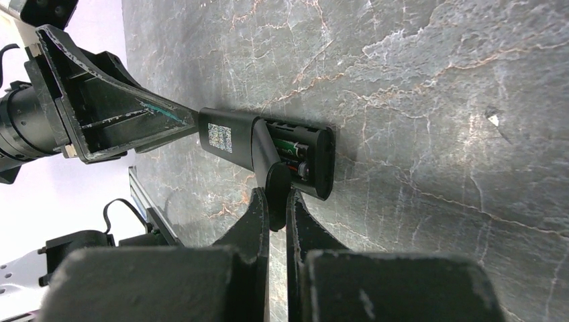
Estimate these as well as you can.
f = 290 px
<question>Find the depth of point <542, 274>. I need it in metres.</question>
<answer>0.089 m</answer>
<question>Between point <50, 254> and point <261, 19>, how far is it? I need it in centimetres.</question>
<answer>40.3 cm</answer>
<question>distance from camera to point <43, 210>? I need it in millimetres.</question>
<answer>616 mm</answer>
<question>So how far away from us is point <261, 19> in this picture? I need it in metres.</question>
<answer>0.190 m</answer>
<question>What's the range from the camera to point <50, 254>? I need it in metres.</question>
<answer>0.373 m</answer>
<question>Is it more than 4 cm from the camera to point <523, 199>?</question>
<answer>Yes</answer>
